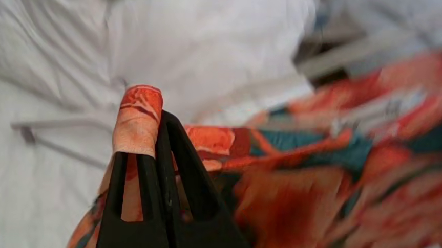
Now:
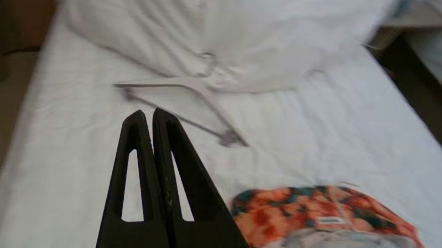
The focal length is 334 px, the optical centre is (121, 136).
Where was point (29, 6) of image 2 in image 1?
out of view
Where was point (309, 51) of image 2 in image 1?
[232, 72]
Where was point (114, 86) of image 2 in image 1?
[12, 127]
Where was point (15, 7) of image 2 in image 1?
out of view
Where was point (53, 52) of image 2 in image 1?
out of view
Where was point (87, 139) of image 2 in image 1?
out of view
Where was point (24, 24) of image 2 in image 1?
out of view
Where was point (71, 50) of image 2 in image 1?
out of view
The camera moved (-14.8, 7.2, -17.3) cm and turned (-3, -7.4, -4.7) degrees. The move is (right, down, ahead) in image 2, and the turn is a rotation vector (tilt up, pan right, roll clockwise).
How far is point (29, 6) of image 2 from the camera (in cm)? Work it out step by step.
In image 1: out of view, so can't triangulate
Depth ≈ 198.9 cm
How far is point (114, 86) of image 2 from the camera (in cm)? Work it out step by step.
In image 1: (12, 127)
Lens distortion: small
With the camera's turn undone = (12, 127) rotated by (3, 7.4, 4.7) degrees = (59, 103)
Shift in x = 59 - 114 = -55 px
Pixels from centre = 59 - 121 = -62 px
Depth = (focal length × move right - pixels from centre × move ahead) / shift = (334 × (-14.8) - (-62) × (-17.3)) / (-55) = (-4943.2 - 1072.6) / (-55) = -6015.8 / (-55) = 109.4 cm
